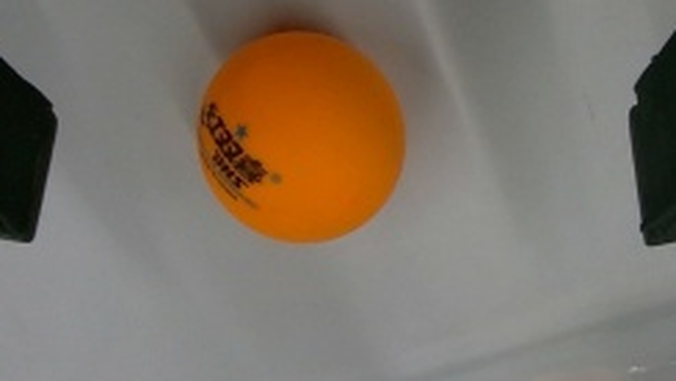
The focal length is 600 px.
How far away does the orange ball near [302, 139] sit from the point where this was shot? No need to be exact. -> Its depth is about 10 centimeters.
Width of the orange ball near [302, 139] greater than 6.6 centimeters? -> no
